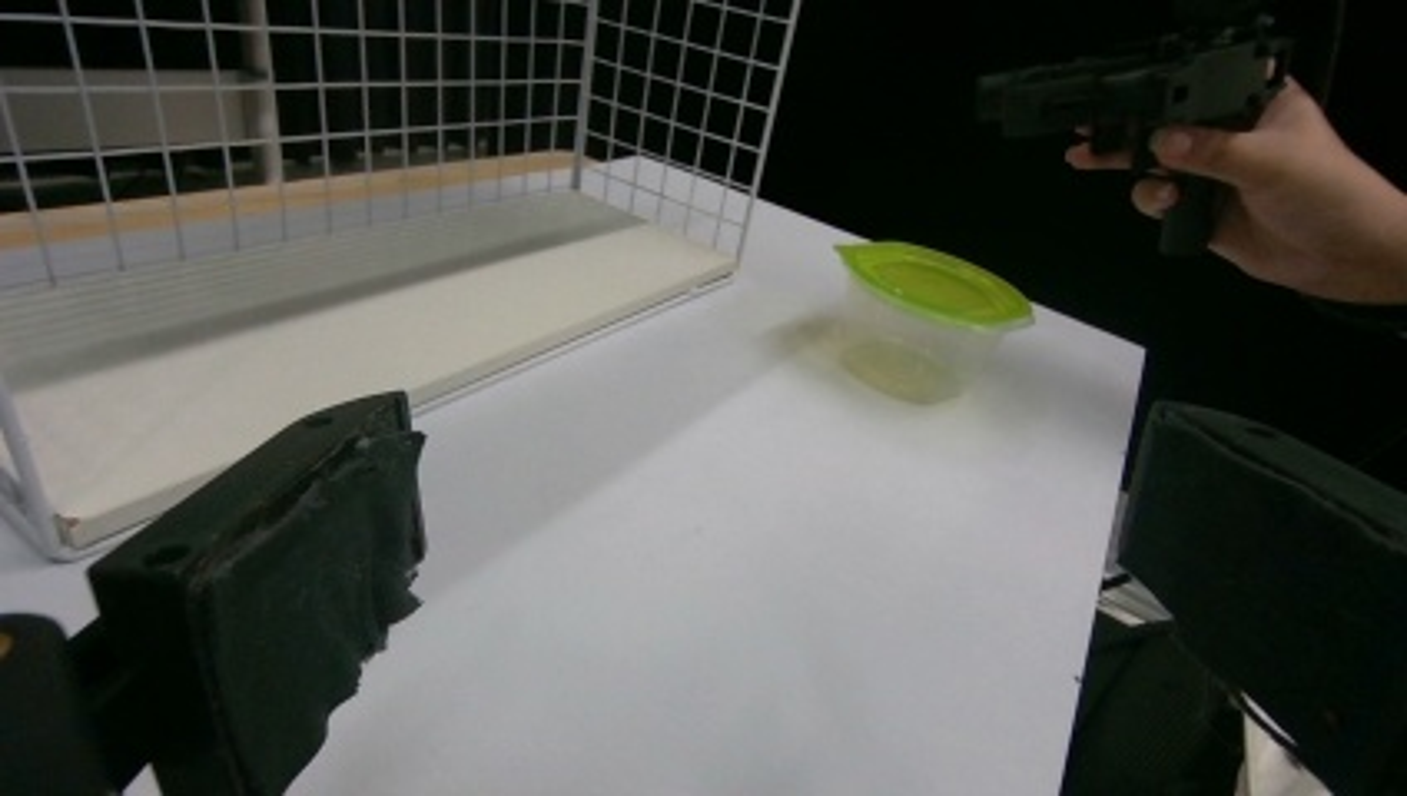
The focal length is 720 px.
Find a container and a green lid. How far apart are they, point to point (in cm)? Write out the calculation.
Container: pixel (930, 313), depth ~ 37.8 cm
Green lid: pixel (970, 286), depth ~ 43.0 cm
Gap in the image plane ~ 4.6 cm
Depth gap = 43.0 - 37.8 = 5.2 cm
Distance = sqrt(gap in the image plane**2 + depth gap**2) = sqrt(4.6**2 + 5.2**2) = 6.9 cm
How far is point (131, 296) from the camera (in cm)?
31.3
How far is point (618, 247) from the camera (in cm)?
48.2
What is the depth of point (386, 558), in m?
0.08
